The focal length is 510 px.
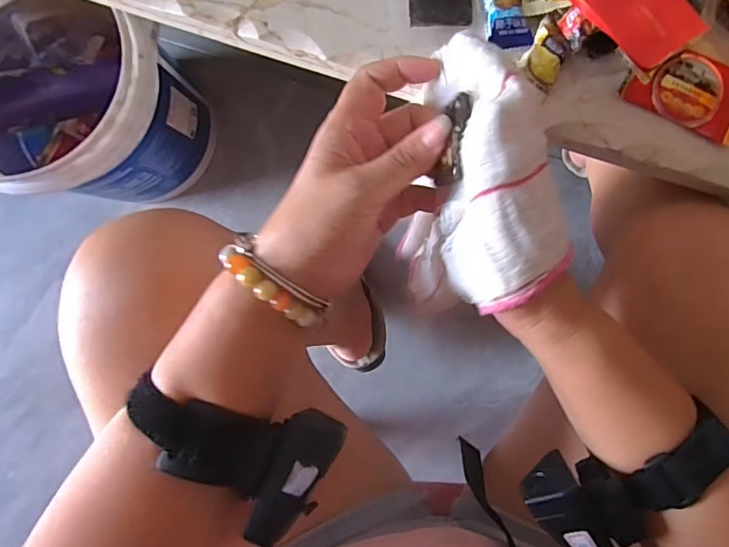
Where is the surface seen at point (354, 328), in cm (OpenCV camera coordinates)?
(-0.7, 6.9, 66.8)

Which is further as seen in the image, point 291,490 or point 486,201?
point 291,490

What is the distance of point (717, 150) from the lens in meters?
0.30

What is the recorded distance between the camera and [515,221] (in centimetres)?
21.8

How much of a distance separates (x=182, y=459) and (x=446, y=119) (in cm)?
21.1

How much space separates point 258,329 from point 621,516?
21.1cm

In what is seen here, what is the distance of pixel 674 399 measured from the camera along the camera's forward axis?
24.5 cm

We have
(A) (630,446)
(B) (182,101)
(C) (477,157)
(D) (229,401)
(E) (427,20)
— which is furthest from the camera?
(B) (182,101)

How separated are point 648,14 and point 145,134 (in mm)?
558

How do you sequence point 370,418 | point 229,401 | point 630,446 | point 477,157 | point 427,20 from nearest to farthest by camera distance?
point 477,157, point 630,446, point 229,401, point 427,20, point 370,418

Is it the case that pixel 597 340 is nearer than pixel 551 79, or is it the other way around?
pixel 597 340

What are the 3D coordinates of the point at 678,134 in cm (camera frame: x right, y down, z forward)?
(20.5, -9.1, 30.0)

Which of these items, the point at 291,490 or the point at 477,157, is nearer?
the point at 477,157

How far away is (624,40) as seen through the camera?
0.28 meters

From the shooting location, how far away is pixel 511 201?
21.6 centimetres

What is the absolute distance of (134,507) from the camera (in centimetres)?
27.7

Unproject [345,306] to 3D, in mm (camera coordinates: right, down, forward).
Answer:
(-18, 39, 647)

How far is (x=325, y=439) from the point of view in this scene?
308 mm

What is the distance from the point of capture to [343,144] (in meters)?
0.27

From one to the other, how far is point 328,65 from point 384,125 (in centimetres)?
9.0

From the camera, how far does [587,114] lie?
313 mm

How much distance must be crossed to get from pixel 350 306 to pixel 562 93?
407mm

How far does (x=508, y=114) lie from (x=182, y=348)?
200 millimetres
